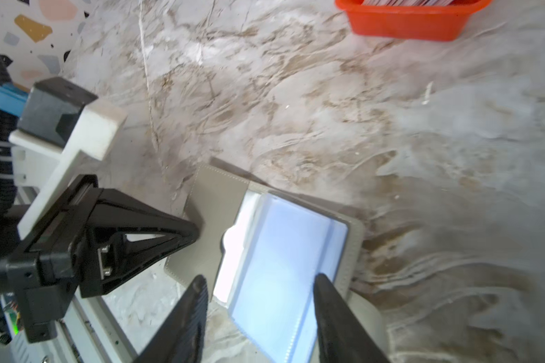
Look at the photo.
Prompt: how much distance between gripper fingers and the orange tray at (417,23)
[1] 398 mm
[2] 96 mm
[3] 195 mm
[4] 811 mm
Response: 3

